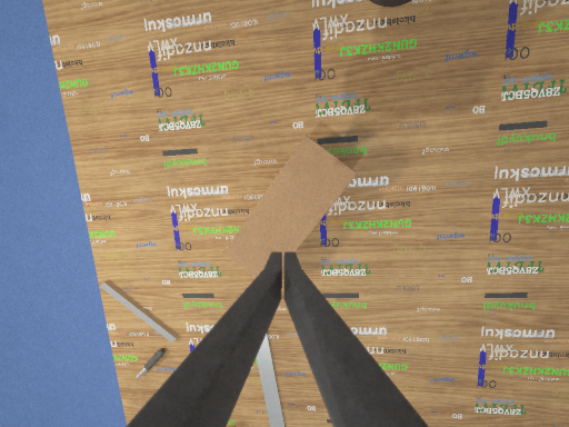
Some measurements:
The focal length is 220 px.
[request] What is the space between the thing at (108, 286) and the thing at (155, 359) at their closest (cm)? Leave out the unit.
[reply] 2.3
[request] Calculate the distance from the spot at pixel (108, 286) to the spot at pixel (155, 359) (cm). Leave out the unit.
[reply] 13.5
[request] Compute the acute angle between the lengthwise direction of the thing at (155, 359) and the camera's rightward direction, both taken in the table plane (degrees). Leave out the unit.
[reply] 48
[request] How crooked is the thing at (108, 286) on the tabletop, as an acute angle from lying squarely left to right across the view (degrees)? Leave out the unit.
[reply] 39
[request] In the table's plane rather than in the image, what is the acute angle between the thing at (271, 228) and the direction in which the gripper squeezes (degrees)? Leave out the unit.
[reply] 54
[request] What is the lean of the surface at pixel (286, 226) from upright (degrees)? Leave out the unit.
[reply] 90
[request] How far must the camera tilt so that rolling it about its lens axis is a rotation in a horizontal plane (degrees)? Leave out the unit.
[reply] 11
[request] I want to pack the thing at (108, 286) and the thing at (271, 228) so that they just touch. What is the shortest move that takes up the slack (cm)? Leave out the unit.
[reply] 18.5
